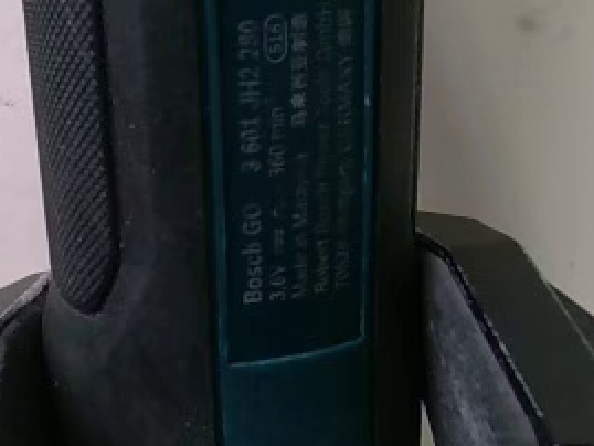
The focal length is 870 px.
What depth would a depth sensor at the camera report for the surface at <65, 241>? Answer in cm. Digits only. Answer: 7.2
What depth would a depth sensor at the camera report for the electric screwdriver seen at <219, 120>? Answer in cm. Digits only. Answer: 6.6
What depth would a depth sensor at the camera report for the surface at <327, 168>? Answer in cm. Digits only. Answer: 7.0
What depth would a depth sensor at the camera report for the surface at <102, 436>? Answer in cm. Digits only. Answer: 7.5
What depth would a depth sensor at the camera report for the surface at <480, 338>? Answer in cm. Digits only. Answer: 7.1
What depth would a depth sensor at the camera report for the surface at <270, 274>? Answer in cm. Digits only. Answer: 7.0
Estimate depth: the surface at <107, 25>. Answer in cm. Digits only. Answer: 6.4
